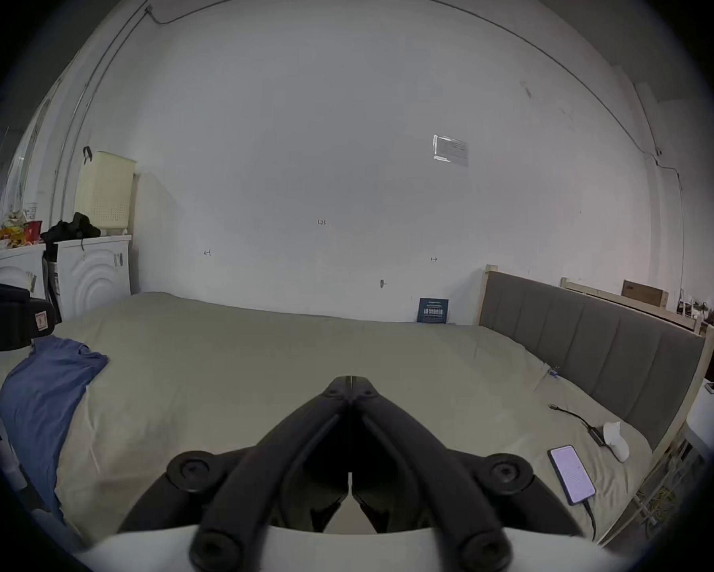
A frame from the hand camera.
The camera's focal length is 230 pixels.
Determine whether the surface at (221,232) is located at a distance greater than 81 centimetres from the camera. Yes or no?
Yes.

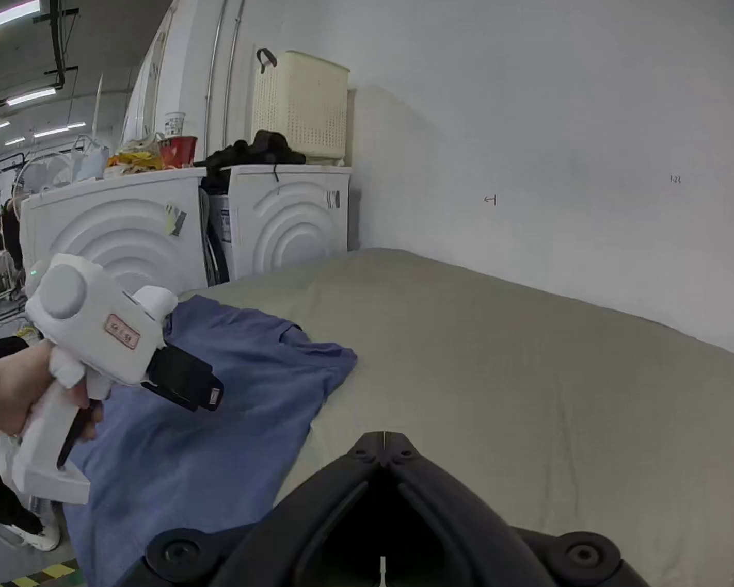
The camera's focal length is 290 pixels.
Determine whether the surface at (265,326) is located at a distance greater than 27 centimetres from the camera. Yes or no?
Yes.

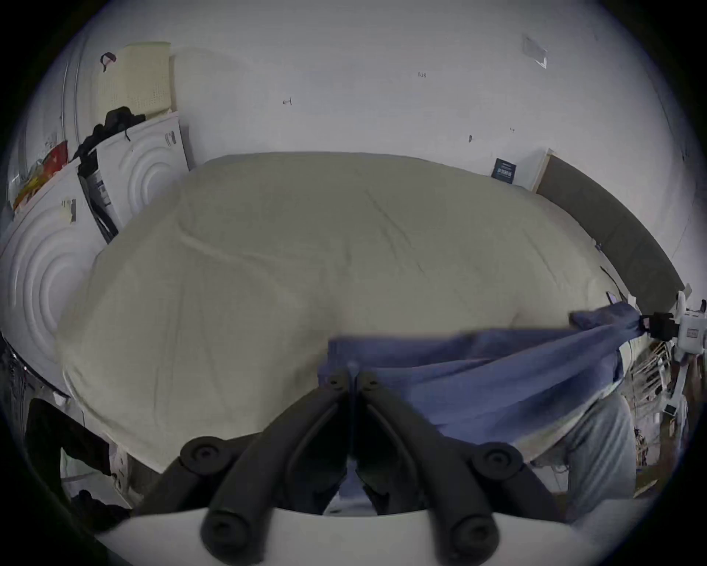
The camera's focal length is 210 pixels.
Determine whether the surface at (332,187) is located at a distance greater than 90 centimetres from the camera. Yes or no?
No.

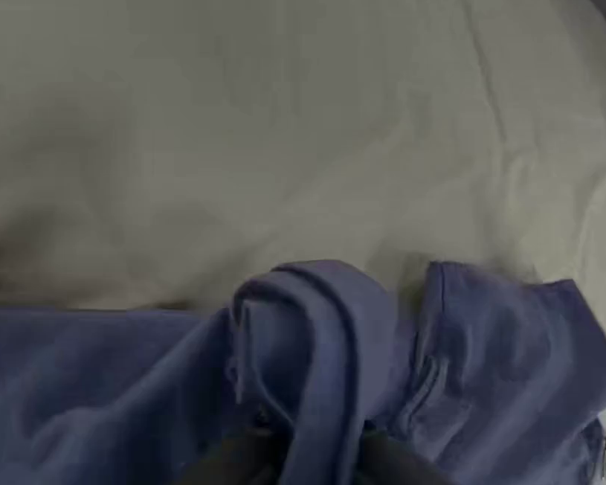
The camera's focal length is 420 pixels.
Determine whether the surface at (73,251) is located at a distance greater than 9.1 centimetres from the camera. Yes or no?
Yes.

